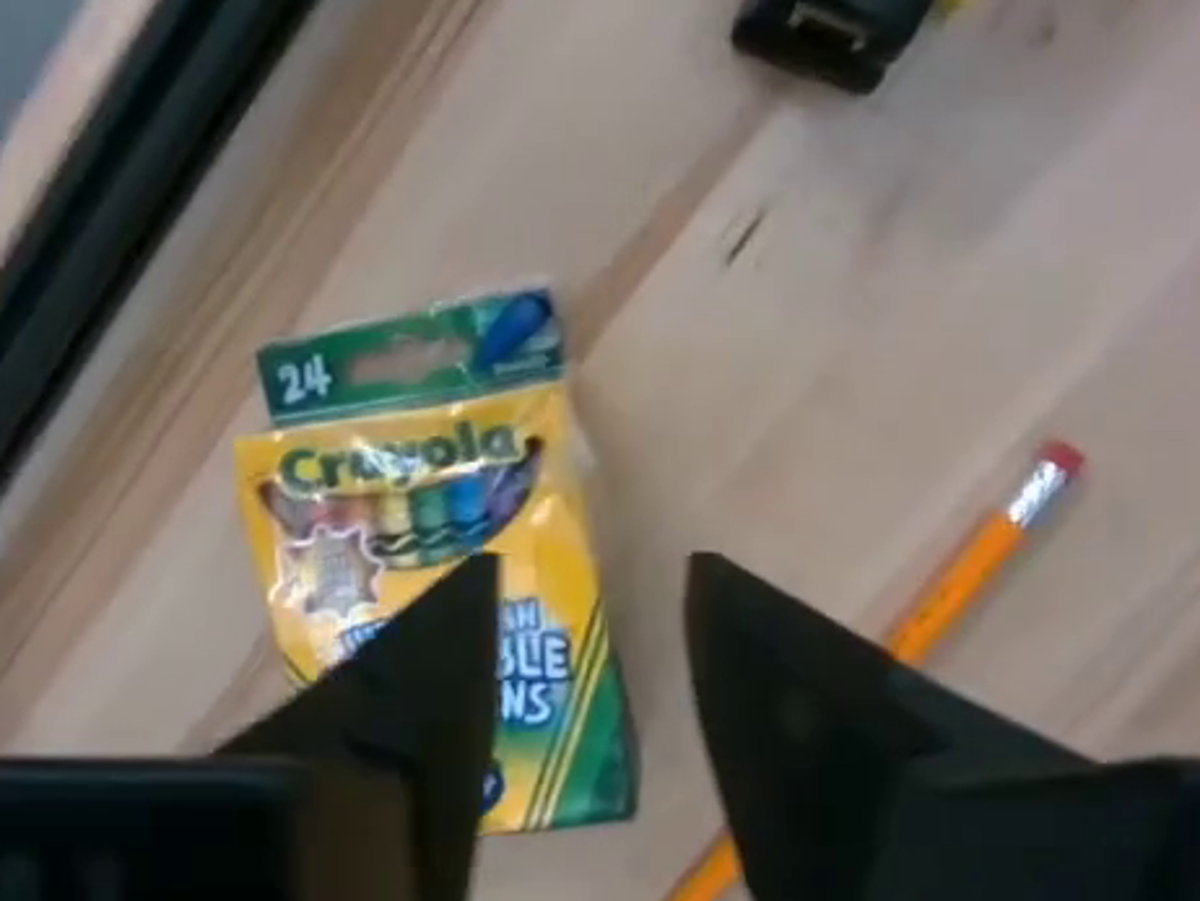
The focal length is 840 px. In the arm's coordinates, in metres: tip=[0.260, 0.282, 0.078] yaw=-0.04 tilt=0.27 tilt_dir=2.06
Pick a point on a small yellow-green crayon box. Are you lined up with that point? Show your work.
Small yellow-green crayon box: at (401, 473)
Going straight down, the gripper lands at: (626, 487)
Gap right in the image ≈ -0.050 m
Gap up in the image ≈ 0.003 m
Image right, in the arm's axes = (cos(yaw), sin(yaw)) = (cos(-0.04), sin(-0.04)) = (0.999, -0.040)
Image up, in the arm's axes = (-sin(yaw), cos(yaw)) = (0.040, 0.999)
Move = gap right · image right + gap up · image up = -0.050 · (0.999, -0.040) + 0.003 · (0.040, 0.999) = (-0.050, 0.005) m
New position = tip + move = (0.260, 0.282) + (-0.050, 0.005) = (0.210, 0.287) m
Distance to move = √((-0.050)² + 0.005²) = 0.050 m
Lined up (within 0.02 m)? 0.050 ≥ 0.02, so no
